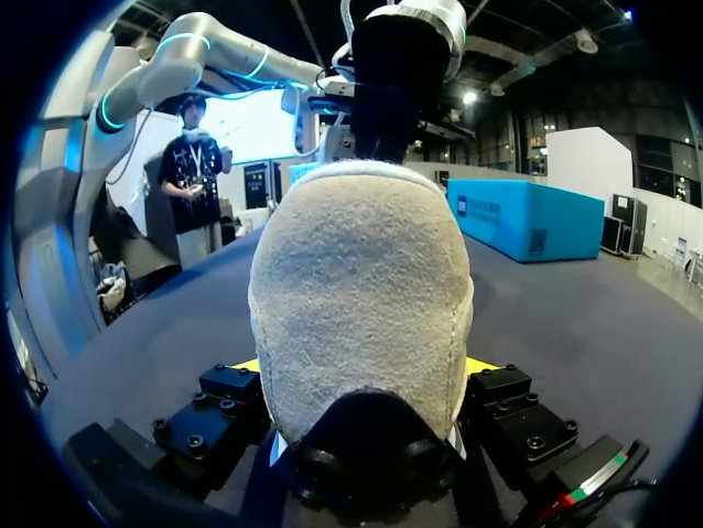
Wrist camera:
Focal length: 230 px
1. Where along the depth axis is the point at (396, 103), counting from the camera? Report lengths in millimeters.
138 mm
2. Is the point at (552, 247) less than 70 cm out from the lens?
yes
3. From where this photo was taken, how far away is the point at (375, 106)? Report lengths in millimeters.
143 mm
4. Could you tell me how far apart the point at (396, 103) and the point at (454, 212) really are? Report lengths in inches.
20.7 in
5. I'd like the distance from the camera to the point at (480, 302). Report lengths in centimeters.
22.2 cm
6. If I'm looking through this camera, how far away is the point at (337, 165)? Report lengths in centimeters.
6.7 cm
